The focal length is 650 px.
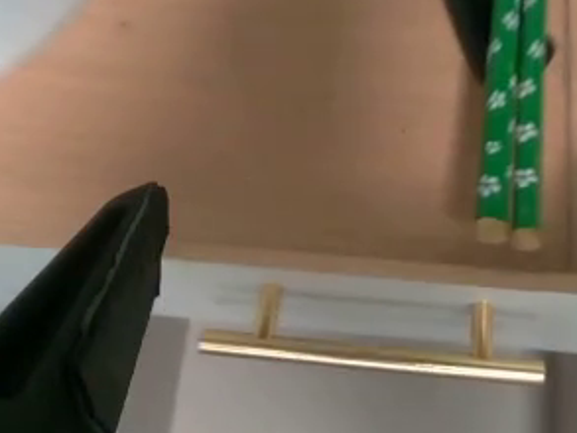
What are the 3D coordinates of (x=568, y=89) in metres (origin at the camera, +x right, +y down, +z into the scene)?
(0.070, -0.032, 0.154)

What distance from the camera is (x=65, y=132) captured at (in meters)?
0.172

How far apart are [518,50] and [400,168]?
0.136 feet

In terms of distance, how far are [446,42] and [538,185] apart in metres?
0.047

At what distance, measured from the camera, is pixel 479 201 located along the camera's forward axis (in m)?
0.142

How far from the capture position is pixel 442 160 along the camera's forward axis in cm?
15.0

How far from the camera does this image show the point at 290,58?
0.546ft

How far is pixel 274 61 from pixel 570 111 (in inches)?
2.97

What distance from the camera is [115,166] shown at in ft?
0.543

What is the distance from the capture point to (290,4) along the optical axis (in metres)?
0.173

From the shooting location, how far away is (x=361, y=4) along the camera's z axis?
17.0cm

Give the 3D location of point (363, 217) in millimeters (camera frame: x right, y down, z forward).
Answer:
(18, 0, 146)

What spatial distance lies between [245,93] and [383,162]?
0.040 m

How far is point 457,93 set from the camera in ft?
0.511

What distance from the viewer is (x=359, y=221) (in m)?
0.146

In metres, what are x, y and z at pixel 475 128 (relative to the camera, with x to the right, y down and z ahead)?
(0.046, -0.021, 0.152)

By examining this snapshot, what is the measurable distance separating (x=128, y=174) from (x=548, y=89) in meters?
0.106

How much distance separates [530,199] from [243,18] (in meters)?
0.089
